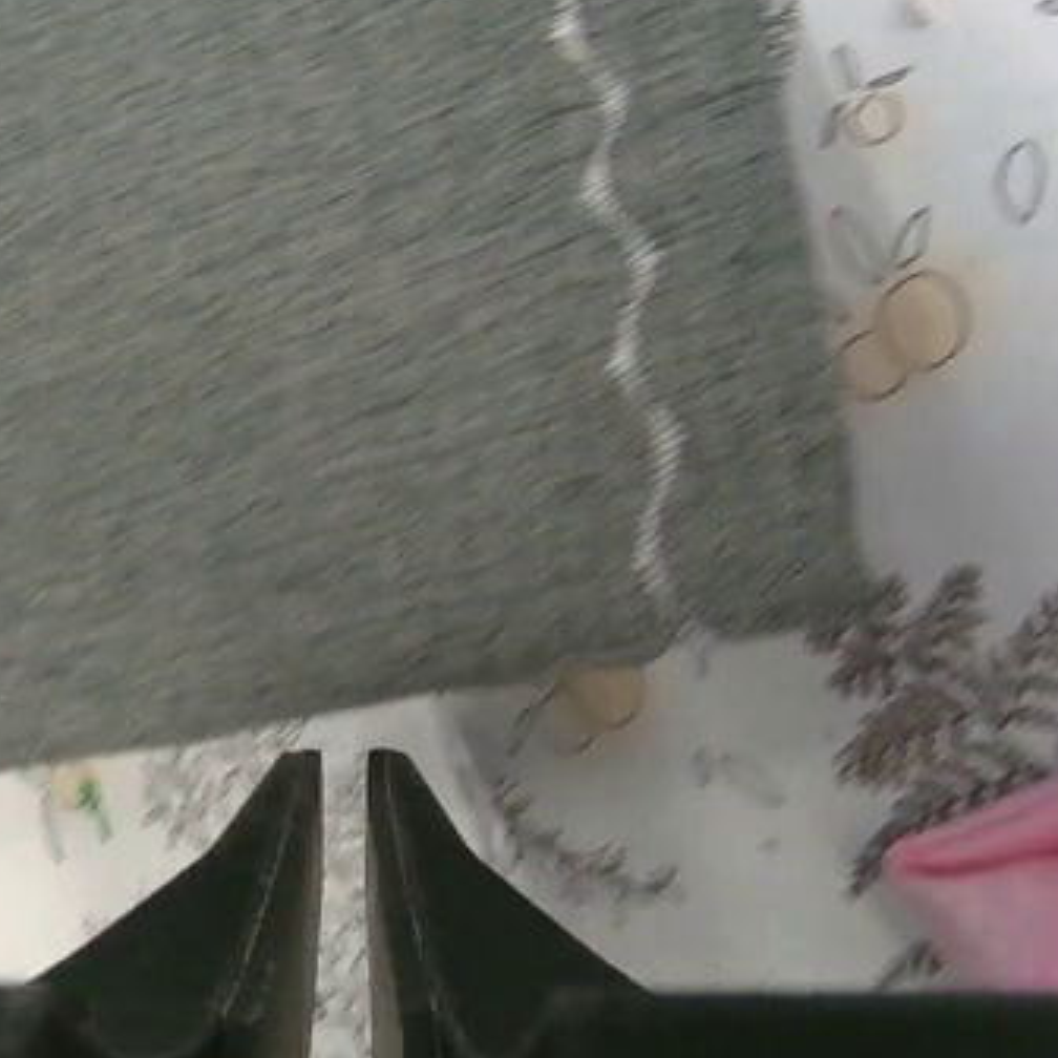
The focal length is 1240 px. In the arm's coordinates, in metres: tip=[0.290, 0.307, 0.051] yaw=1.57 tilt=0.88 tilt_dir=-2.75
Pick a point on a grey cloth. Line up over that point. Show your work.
Grey cloth: pixel (33, 300)
Spot straight below the gripper: (439, 739)
Gap right in the image ~ -0.067 m
Gap up in the image ~ 0.066 m
Image right, in the arm's axes = (cos(yaw), sin(yaw)) = (cos(1.57), sin(1.57)) = (0.001, 1.000)
Image up, in the arm's axes = (-sin(yaw), cos(yaw)) = (-1.000, 0.001)
Move = gap right * image right + gap up * image up = -0.067 * (0.001, 1.000) + 0.066 * (-1.000, 0.001) = (-0.066, -0.067) m
Goal = tip + move = (0.290, 0.307) + (-0.066, -0.067) = (0.224, 0.240) m
Distance to move = sqrt((-0.066)**2 + (-0.067)**2) = 0.094 m
Lined up before moving (within 0.02 m)? 0.094 >= 0.02, so no
